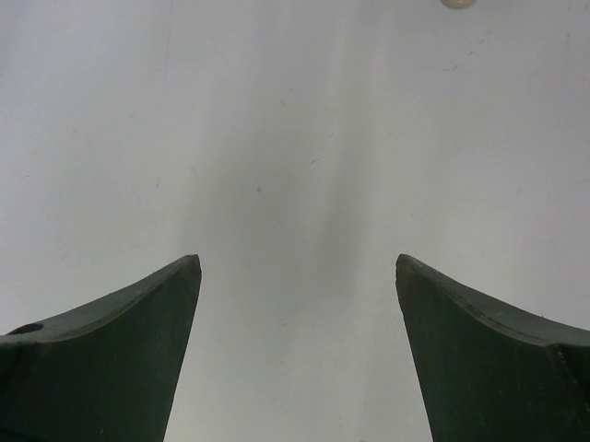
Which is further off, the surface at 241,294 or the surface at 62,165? the surface at 62,165
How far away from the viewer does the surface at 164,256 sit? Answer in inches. 13.7 inches
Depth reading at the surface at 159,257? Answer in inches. 13.7 inches
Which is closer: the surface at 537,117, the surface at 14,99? the surface at 537,117
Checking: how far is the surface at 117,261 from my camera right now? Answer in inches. 14.0 inches
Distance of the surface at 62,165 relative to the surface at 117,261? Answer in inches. 5.0 inches
